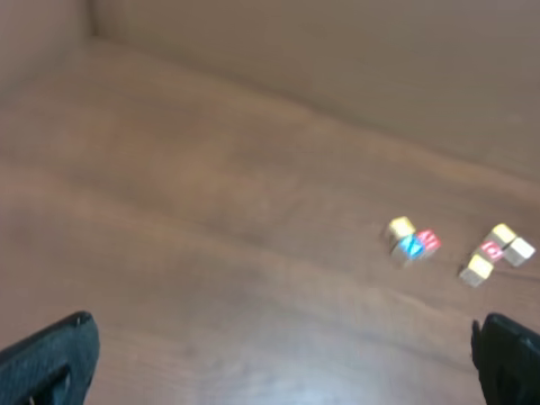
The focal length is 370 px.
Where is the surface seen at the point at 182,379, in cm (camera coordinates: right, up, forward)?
(-9.5, -19.4, 40.1)

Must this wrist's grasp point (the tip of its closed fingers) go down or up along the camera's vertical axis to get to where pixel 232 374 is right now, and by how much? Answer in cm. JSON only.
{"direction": "down", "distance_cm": 15.9}

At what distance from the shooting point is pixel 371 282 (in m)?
0.52

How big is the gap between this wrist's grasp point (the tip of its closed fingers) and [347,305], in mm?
420

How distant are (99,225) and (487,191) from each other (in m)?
0.68

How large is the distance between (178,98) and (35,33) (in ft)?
0.94

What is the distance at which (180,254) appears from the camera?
0.50 m

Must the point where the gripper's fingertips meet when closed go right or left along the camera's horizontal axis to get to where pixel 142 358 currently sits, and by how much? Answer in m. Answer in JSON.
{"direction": "left", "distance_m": 0.144}

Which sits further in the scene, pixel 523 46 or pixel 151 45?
pixel 151 45

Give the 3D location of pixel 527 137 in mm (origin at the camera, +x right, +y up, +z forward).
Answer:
(500, 126, 687)

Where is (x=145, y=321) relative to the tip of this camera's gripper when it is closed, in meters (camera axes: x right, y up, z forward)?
(-0.149, -0.106, 0.339)

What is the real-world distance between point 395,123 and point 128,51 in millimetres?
589

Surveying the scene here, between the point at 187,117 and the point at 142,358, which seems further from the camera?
the point at 187,117

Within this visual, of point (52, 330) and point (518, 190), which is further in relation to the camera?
point (518, 190)

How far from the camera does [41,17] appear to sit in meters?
0.69

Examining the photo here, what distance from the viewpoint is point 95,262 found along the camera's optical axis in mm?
471

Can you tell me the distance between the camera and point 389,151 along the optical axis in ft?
2.36

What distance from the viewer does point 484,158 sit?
742 mm

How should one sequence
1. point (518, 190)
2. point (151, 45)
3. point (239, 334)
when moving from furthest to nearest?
point (151, 45) → point (518, 190) → point (239, 334)

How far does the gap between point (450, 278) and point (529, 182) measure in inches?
13.99

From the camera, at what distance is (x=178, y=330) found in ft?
1.42

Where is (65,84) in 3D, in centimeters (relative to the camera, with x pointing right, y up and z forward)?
(-37.8, 21.8, 68.7)

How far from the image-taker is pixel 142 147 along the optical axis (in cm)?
61.4

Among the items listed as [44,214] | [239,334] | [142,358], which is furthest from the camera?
[44,214]

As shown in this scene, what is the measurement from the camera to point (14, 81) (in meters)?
0.67

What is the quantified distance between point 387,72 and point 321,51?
13.2cm

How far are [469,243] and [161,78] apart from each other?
2.162ft
